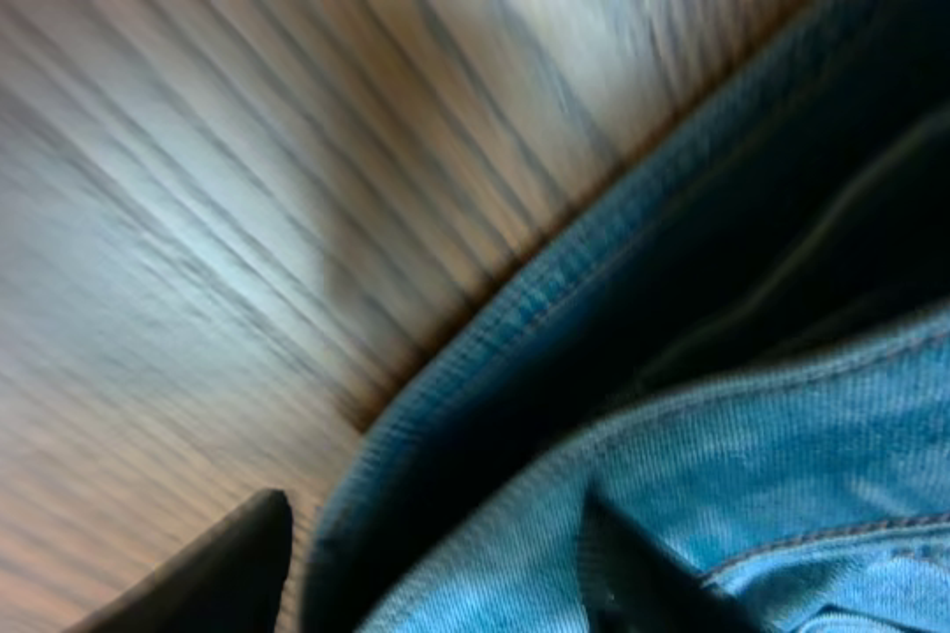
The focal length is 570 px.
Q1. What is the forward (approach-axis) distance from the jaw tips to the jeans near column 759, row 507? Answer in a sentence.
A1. The gripper's remaining advance to be level with the jeans near column 759, row 507 is 12 millimetres.

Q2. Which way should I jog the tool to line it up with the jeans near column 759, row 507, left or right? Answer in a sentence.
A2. Compared with the jaws, the jeans near column 759, row 507 is off to the right.

